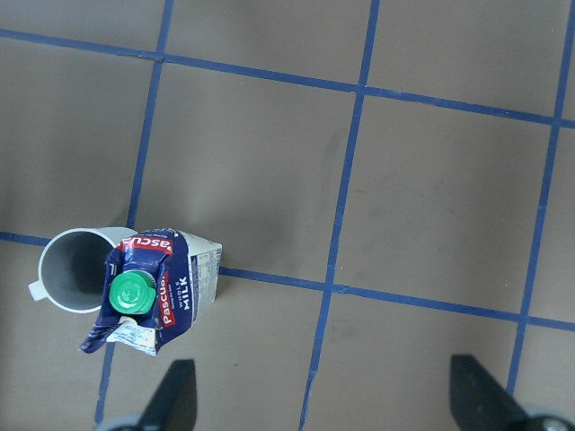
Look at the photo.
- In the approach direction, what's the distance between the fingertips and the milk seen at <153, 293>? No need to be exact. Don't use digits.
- thirteen centimetres
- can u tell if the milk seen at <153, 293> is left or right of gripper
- left
